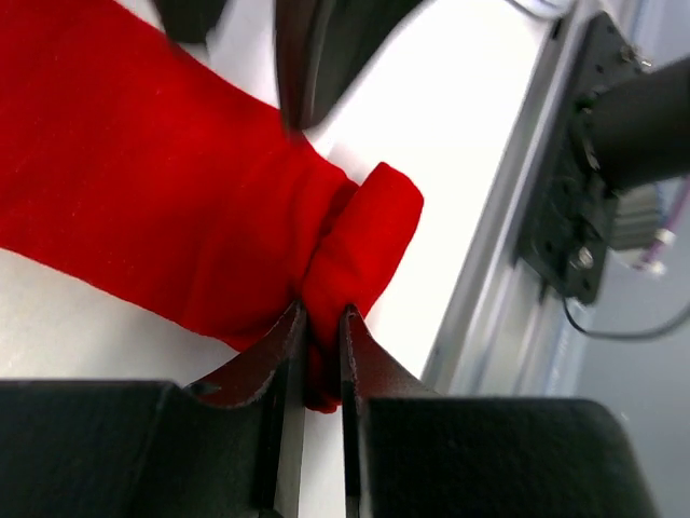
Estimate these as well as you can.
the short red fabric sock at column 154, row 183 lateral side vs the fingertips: left
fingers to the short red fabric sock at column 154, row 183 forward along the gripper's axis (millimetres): 20
